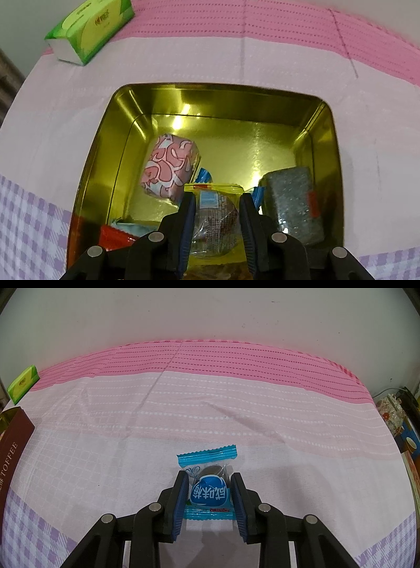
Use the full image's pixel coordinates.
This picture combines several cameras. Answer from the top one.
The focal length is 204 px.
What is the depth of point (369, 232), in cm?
13.5
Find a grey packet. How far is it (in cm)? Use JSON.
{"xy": [293, 205], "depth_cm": 12.8}
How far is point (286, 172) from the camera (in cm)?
13.9
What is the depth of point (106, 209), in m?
0.147
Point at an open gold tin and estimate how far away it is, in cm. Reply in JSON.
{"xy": [324, 126], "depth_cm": 14.0}
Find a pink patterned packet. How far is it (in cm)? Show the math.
Pixel: (169, 166)
Edge pixels: (156, 198), (185, 138)
Apparent span = √((185 - 156)² + (198 - 138)²) = 67 px
Real span ≈ 5.1 cm
Distance from the camera = focal length × real span / apparent span = 204 × 5.1 / 67 = 15.5 cm
